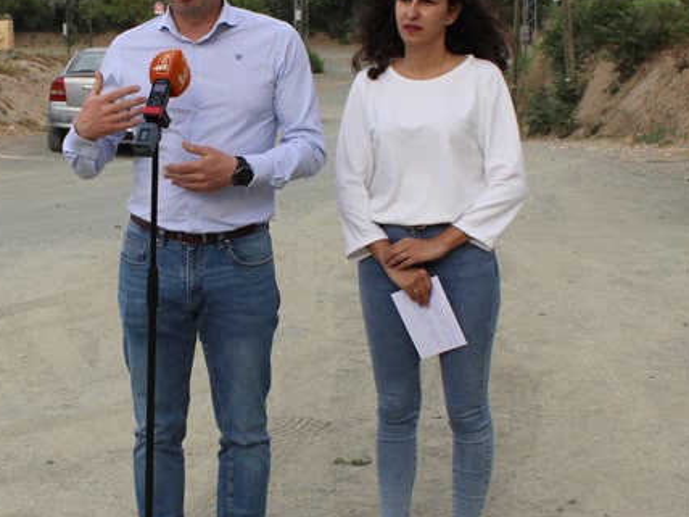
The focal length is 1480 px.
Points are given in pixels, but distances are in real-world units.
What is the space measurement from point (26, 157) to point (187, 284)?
54.4ft

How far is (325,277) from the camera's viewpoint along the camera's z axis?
30.0 feet

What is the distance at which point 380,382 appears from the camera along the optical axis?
4.28 m

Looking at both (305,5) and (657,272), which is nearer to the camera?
(657,272)

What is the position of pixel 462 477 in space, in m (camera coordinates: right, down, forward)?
(0.33, 0.62, 4.32)

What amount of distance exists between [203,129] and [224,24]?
0.30 metres

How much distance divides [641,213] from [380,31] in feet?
27.6

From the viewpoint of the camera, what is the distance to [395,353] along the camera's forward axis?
4.22 metres

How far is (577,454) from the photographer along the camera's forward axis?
574 centimetres

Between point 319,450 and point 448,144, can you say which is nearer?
point 448,144

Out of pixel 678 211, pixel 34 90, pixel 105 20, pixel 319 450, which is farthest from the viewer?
pixel 105 20

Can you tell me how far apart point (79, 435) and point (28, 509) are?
876 millimetres

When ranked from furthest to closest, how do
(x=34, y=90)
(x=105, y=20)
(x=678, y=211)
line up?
(x=105, y=20) → (x=34, y=90) → (x=678, y=211)

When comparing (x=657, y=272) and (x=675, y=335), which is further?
(x=657, y=272)

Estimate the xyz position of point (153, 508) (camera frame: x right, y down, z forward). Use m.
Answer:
(-0.53, 0.69, 4.11)

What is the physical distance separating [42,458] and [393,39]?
7.24ft

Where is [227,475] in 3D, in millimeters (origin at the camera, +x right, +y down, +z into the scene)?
(-333, 614, 4209)

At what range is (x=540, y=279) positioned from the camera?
361 inches

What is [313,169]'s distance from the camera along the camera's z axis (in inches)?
160

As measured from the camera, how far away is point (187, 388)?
13.7ft

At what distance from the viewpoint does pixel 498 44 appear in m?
4.31

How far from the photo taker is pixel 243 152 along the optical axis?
4.03m

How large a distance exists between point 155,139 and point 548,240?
7.17 m
